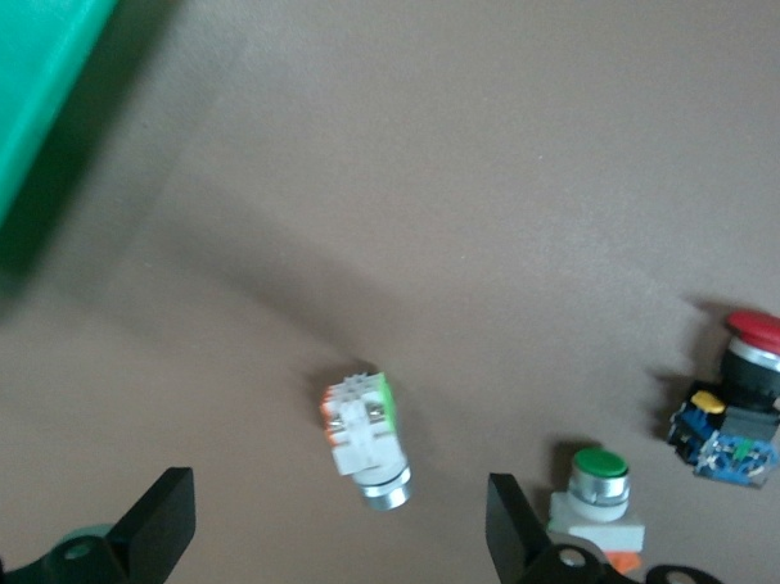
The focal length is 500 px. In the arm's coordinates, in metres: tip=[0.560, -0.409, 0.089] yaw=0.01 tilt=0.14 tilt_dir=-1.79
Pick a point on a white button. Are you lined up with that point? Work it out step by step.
White button: at (366, 433)
Going straight down, the gripper lands at: (353, 423)
Offset right in the image ~ 0.006 m
Offset up in the image ~ -0.004 m
Image right, in the arm's axes = (cos(yaw), sin(yaw)) = (cos(0.01), sin(0.01)) = (1.000, 0.010)
Image up, in the arm's axes = (-sin(yaw), cos(yaw)) = (-0.010, 1.000)
Move = offset right * image right + offset up * image up = 0.006 * (1.000, 0.010) + (-0.004) * (-0.010, 1.000) = (0.006, -0.004) m
Goal = tip + move = (0.560, -0.409) + (0.006, -0.004) = (0.566, -0.413) m
Distance to move = sqrt(0.006**2 + (-0.004)**2) = 0.007 m
Lined up (within 0.02 m)? 0.007 < 0.02, so yes
